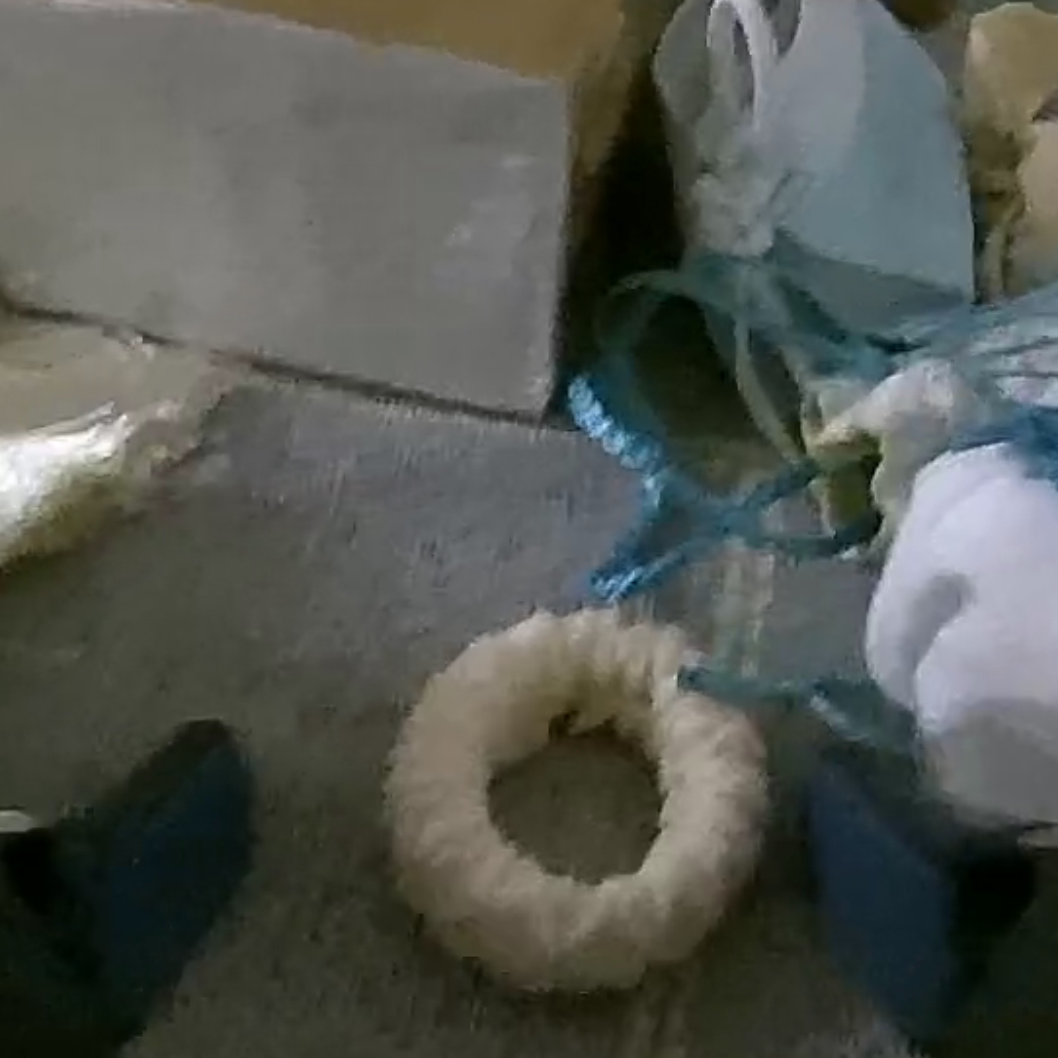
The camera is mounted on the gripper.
### Compared with 2.3 cm, is the white scrunchie wider? (Y/N)
Y.

### To head to the cardboard box near <303, 86>, should the white scrunchie move down or up in the image?
Up.

### From the camera's view, to reach the white scrunchie, which way must the cardboard box near <303, 86> travel horizontally?
Right.

